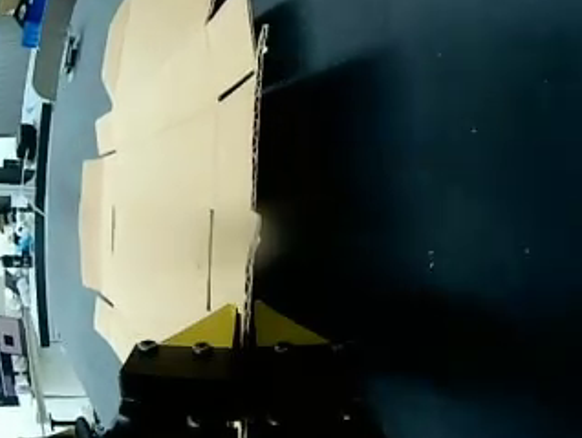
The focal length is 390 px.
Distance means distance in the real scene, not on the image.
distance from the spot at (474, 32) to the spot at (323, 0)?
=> 6.5 centimeters.
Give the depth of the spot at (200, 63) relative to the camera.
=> 17.4 centimeters.
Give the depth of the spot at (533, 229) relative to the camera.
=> 8.0 centimeters.
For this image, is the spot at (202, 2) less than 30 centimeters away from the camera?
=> Yes.
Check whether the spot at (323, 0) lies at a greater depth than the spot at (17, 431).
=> No.
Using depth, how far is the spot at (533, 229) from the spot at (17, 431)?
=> 402.1 centimeters.
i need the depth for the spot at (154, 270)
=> 21.2 centimeters.
